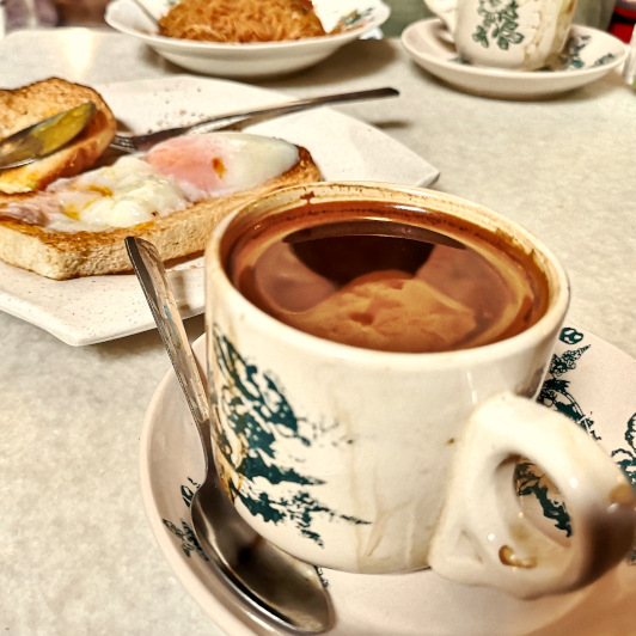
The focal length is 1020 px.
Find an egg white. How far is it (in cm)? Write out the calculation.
Location: (159, 181)
Endpoints: (16, 216), (295, 147)
Apparent size = √((295 - 16)² + (216 - 147)²) = 287 px
Physical size ≈ 11.9 cm
Distance = focal length × physical size / apparent size = 1020 × 11.9 / 287 = 42.3 cm
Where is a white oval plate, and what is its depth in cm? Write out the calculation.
Location: (514, 83)
Endpoints: (411, 56), (617, 66)
Apparent size = √((617 - 411)² + (66 - 56)²) = 206 px
Physical size ≈ 11.8 cm
Distance = focal length × physical size / apparent size = 1020 × 11.8 / 206 = 58.4 cm
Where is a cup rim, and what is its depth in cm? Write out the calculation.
Location: (387, 356)
Endpoints: (208, 245), (567, 306)
Apparent size = √((567 - 208)² + (306 - 245)²) = 364 px
Physical size ≈ 9.1 cm
Distance = focal length × physical size / apparent size = 1020 × 9.1 / 364 = 25.5 cm
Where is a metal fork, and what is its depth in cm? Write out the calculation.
Location: (239, 116)
Endpoints: (110, 145), (397, 90)
Apparent size = √((397 - 110)² + (145 - 90)²) = 292 px
Physical size ≈ 13.6 cm
Distance = focal length × physical size / apparent size = 1020 × 13.6 / 292 = 47.5 cm
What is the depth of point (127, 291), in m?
0.359
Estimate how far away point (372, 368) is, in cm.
23.8
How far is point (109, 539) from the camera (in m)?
0.289
